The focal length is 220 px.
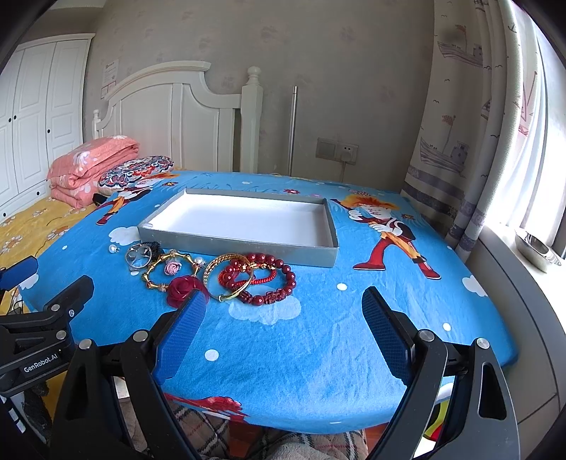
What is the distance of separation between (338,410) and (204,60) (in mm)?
1327

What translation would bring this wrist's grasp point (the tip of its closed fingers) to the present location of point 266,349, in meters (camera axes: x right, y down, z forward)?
(-0.018, 0.069, 0.051)

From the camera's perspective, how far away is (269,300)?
0.225 meters

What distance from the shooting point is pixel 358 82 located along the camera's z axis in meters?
0.715

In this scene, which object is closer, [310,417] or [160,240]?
[310,417]

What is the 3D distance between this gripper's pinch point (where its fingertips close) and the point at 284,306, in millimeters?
107

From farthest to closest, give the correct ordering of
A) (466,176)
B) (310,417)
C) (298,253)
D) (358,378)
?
(466,176) → (298,253) → (358,378) → (310,417)

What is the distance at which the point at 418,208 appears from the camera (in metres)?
0.572

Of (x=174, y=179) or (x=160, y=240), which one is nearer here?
(x=160, y=240)

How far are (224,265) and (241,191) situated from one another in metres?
0.195

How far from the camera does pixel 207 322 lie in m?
0.197

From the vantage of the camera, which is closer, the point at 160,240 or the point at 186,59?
the point at 160,240

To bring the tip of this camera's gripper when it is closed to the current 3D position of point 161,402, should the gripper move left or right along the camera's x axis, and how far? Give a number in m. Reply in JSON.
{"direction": "left", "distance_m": 0.035}

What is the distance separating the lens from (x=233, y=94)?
2.848 ft

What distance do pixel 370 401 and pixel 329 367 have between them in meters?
0.051

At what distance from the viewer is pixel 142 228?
27.9 centimetres

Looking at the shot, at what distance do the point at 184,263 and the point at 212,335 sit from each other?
120 millimetres

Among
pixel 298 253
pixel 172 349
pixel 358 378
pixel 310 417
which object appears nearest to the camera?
pixel 172 349

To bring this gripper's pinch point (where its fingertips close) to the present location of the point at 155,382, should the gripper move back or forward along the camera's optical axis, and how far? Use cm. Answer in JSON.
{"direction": "back", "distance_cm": 8.2}

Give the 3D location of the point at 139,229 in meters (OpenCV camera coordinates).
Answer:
(-0.220, -0.008, 0.280)

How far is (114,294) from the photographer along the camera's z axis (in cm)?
20.3

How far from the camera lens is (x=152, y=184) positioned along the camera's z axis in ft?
1.708

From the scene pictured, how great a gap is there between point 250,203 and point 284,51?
81.2 centimetres

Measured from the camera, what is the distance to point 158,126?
1003 millimetres

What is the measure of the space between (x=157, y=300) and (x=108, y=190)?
2.516ft

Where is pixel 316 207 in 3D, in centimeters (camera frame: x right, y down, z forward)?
(6.3, -5.2, 42.6)

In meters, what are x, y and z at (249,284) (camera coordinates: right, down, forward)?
(-0.041, 0.059, 0.250)
